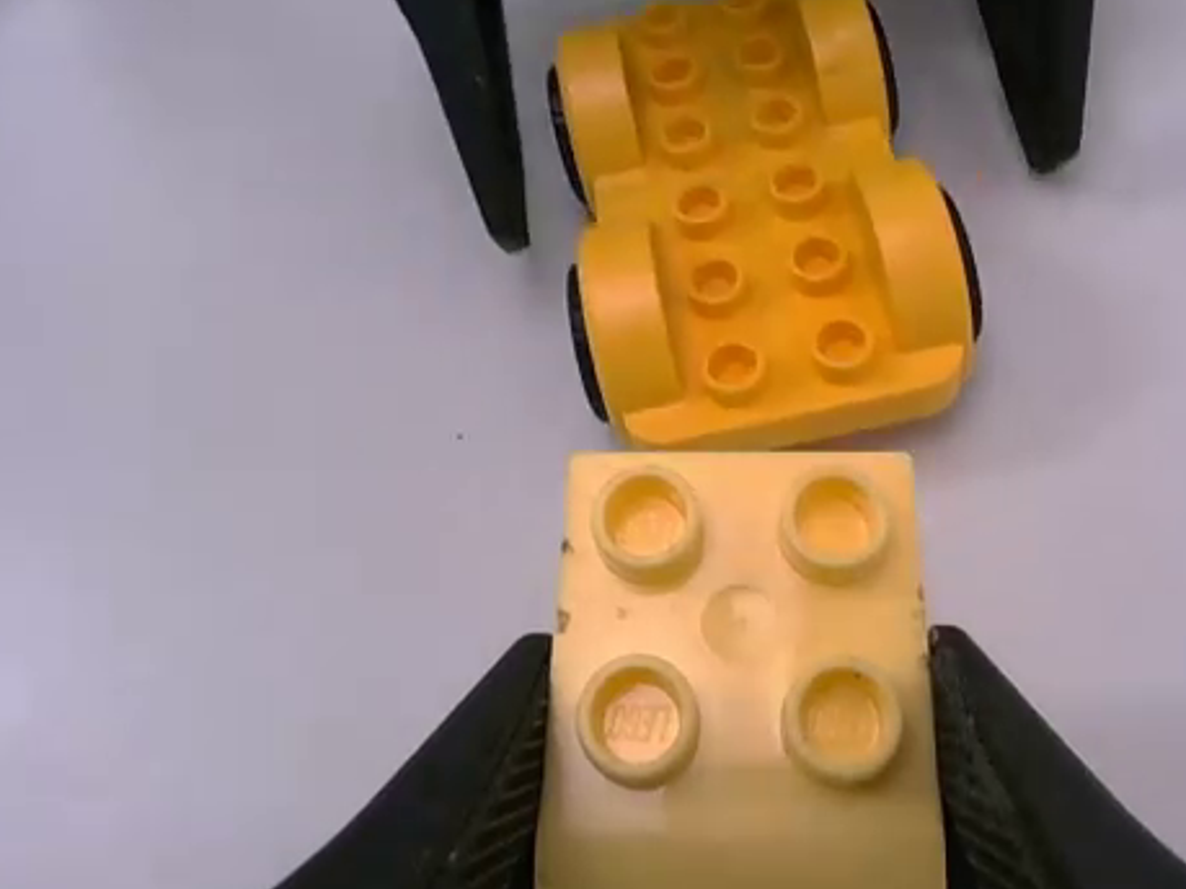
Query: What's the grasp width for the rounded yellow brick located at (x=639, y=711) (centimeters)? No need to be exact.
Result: 1 cm
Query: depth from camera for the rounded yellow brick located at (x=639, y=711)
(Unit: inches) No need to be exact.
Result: 3 in
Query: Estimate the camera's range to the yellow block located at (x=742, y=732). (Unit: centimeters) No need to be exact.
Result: 8 cm
